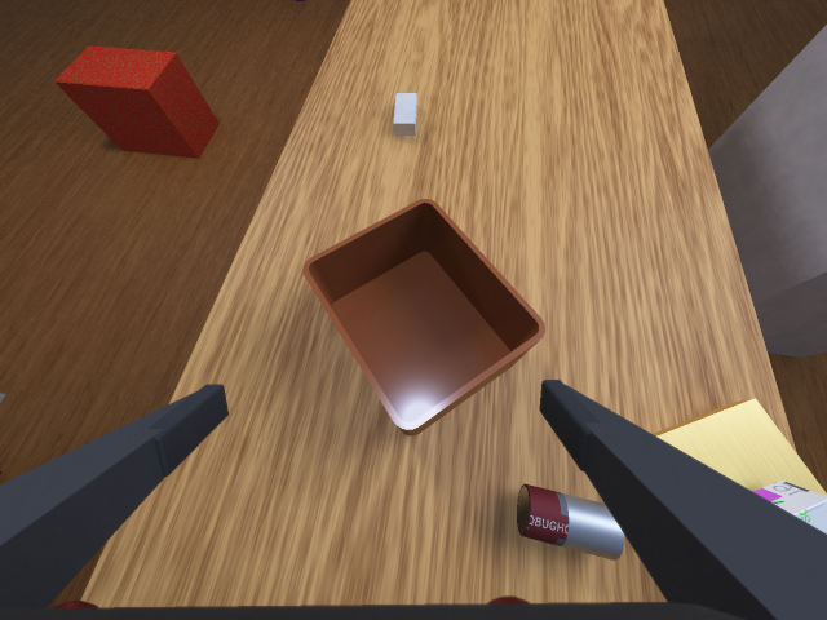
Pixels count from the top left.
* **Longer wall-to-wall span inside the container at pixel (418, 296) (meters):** 0.141m
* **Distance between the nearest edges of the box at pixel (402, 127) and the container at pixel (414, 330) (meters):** 0.176m
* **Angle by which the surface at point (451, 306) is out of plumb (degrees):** 90 degrees
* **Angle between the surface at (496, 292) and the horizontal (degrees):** 90 degrees
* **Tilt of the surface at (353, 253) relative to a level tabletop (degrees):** 90 degrees
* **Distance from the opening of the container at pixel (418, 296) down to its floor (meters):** 0.072m
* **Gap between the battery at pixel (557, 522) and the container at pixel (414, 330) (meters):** 0.073m
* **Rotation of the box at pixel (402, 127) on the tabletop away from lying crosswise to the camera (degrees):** 88 degrees
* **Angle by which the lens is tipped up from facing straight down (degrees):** 24 degrees
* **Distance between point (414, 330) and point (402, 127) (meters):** 0.269m
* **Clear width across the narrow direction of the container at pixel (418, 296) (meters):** 0.115m
